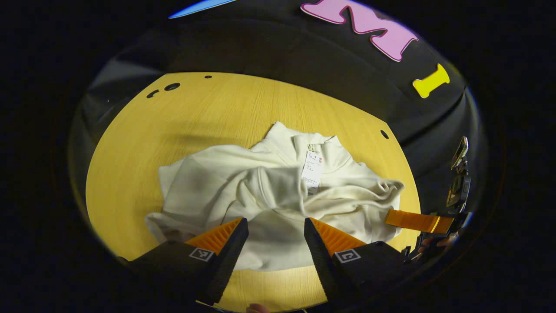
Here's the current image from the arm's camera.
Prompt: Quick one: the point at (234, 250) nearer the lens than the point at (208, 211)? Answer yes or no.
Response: yes

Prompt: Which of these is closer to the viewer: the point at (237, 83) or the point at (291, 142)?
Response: the point at (291, 142)

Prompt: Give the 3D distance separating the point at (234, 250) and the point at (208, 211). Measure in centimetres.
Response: approximately 9.3 cm

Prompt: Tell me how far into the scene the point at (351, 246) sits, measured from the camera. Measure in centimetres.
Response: approximately 6.9 cm

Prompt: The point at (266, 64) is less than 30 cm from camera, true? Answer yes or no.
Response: no

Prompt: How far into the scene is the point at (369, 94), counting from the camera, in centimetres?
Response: approximately 41.5 cm

